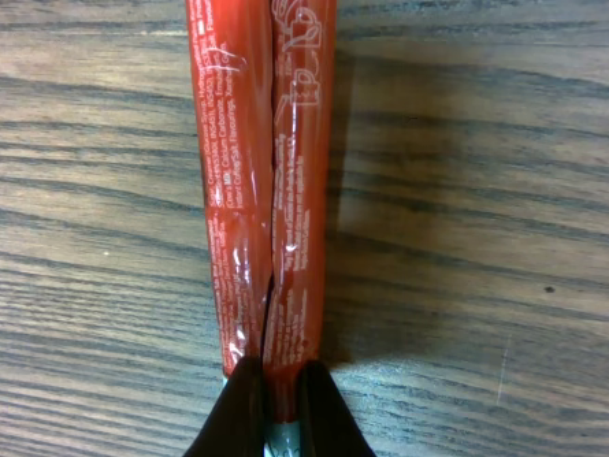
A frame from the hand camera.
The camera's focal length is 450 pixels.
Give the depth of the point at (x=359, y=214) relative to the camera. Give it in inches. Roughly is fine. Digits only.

4

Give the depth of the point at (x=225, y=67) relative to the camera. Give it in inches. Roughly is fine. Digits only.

3

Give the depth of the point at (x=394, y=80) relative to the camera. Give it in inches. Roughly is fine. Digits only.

3

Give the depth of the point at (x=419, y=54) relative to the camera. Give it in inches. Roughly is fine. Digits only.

3

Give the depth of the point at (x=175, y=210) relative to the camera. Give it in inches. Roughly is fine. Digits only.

4

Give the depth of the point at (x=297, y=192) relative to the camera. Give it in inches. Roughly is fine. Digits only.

3

